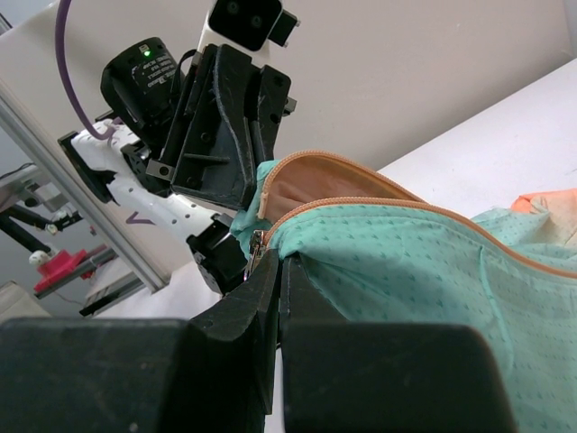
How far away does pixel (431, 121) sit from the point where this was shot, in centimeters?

About 75.7 centimeters.

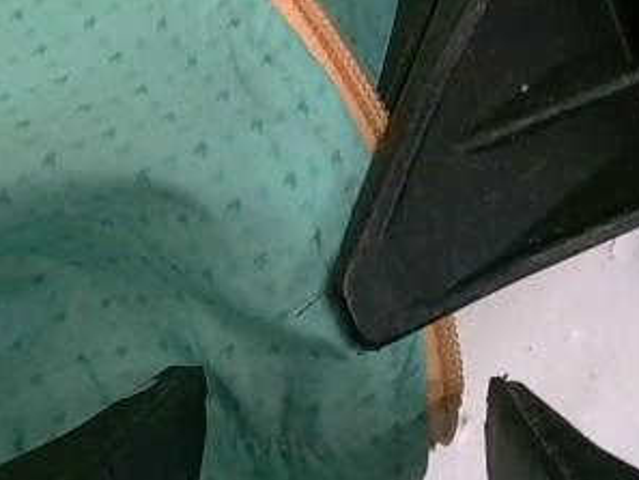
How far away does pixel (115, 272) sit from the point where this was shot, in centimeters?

About 15.6 centimeters.

